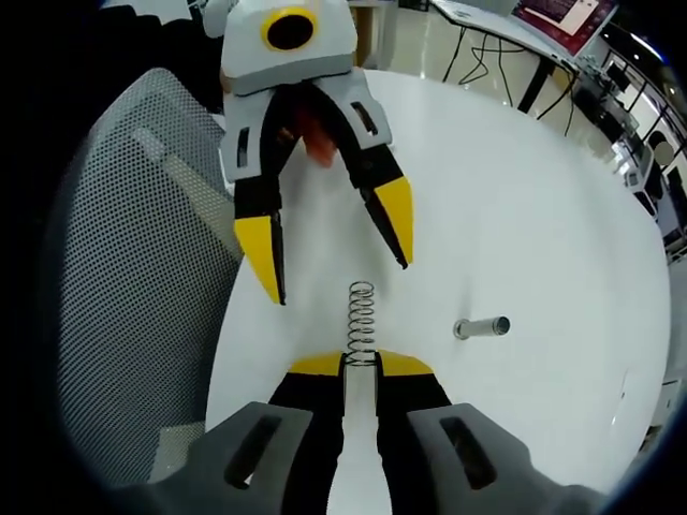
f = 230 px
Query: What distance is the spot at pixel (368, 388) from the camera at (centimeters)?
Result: 14.9 cm.
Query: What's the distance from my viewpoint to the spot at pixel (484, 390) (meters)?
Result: 0.142 m.
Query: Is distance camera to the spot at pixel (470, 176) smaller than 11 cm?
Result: No.
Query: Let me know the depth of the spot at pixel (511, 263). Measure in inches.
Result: 7.1 in.
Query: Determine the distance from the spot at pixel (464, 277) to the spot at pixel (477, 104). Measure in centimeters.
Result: 30.3 cm.
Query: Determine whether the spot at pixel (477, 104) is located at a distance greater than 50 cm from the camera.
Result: No.
